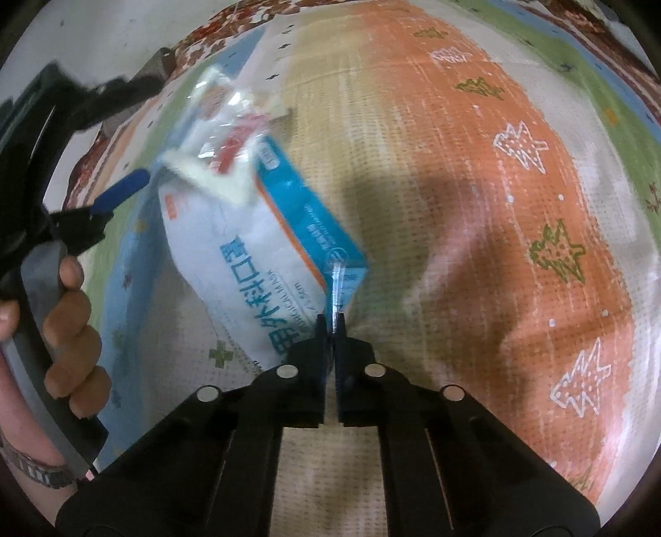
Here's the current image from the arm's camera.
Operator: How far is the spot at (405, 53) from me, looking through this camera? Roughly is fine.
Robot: About 176 mm.
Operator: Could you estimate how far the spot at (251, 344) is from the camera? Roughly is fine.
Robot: About 120 mm.
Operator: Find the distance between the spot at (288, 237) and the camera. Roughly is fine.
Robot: About 135 mm.
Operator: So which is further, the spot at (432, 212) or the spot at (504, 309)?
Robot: The spot at (432, 212).
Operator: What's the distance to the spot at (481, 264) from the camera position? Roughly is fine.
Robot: About 98 mm.
